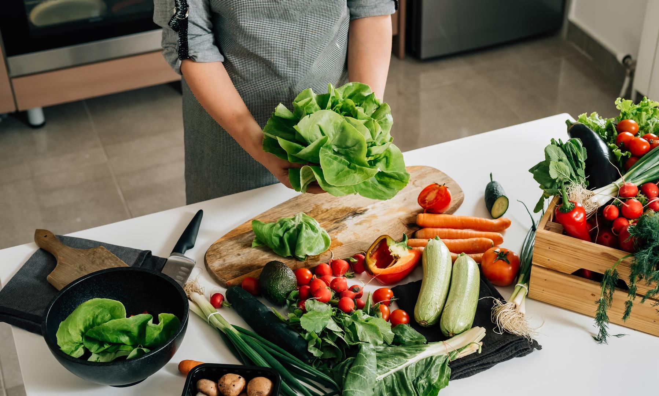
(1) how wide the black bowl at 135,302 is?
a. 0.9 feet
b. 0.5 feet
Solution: a
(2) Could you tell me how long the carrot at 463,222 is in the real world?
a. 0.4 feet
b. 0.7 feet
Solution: b
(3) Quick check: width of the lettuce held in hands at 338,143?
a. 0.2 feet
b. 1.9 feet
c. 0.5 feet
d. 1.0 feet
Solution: d
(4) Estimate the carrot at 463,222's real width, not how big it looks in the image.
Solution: 0.1 feet
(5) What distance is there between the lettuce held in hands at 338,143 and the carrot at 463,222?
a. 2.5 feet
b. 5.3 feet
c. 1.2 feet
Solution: c
